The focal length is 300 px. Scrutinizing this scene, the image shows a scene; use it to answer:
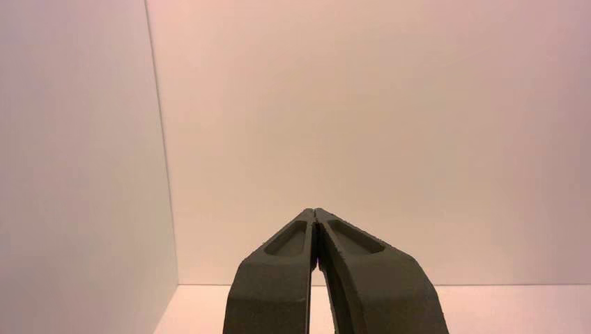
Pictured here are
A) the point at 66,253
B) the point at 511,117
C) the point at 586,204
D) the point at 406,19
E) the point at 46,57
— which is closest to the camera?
the point at 46,57

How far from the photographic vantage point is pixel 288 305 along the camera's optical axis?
0.07 metres

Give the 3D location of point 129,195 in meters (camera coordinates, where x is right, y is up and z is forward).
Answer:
(-0.246, -0.039, 0.446)

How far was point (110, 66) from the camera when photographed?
40.0 cm

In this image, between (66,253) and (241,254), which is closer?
(66,253)

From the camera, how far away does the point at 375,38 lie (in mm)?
490

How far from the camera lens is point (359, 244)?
3.81 inches

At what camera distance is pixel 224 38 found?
0.49 meters

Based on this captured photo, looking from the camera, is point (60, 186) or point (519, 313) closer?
point (60, 186)

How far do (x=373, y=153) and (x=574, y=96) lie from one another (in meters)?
0.35

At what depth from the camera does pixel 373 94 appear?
516mm

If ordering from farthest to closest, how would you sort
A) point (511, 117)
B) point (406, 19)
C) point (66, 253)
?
point (511, 117), point (406, 19), point (66, 253)

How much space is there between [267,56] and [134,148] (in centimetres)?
25.7

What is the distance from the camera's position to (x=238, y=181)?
56.5 centimetres

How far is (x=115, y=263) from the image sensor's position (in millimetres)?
417

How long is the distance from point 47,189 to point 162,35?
1.010ft

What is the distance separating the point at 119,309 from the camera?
0.42m

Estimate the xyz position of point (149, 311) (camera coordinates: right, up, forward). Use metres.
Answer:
(-0.246, -0.241, 0.506)

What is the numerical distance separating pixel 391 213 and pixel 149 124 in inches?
18.27

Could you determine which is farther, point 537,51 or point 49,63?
point 537,51

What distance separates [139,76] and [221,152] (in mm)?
178

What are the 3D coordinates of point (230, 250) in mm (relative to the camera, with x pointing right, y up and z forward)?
(-130, -164, 608)

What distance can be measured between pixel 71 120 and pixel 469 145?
60.0 centimetres
